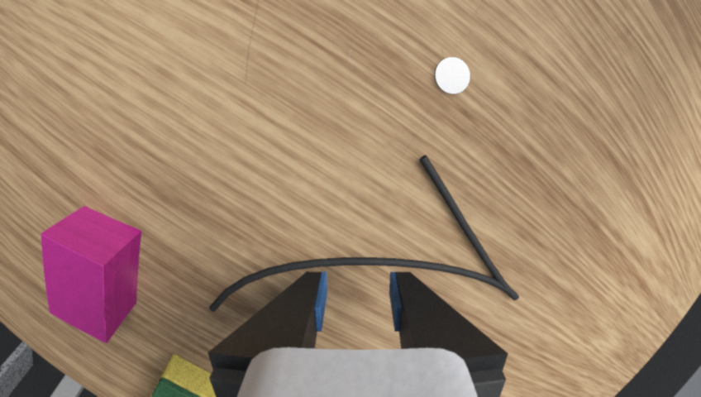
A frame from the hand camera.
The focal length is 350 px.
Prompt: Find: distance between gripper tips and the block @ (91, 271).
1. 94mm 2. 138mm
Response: 2

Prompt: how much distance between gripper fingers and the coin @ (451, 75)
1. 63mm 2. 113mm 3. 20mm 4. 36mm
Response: 2

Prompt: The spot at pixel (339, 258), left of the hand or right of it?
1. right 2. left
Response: 2

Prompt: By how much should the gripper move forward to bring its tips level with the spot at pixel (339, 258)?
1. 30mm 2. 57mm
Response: 1

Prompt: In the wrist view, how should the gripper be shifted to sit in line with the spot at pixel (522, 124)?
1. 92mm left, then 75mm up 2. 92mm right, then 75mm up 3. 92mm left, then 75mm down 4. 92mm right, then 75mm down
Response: 2

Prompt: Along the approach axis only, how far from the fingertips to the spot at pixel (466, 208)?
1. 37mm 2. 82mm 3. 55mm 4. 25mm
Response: 1

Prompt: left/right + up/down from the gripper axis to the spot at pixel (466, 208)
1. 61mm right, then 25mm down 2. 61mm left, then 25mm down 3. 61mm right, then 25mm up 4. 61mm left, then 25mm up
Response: 3

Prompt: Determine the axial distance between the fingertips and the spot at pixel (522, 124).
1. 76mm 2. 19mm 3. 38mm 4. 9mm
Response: 3

